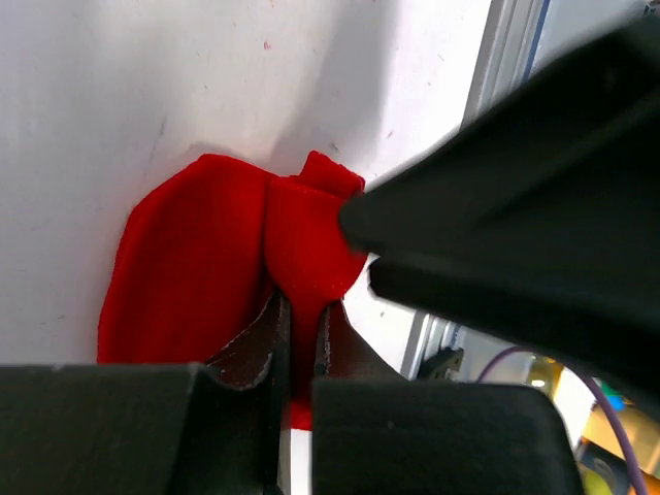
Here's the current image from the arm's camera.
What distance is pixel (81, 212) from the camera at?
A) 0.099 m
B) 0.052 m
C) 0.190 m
A) 0.099 m
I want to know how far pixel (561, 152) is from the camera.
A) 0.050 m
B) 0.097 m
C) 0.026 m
B) 0.097 m
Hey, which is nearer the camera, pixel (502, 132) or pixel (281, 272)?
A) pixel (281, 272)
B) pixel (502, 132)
B) pixel (502, 132)
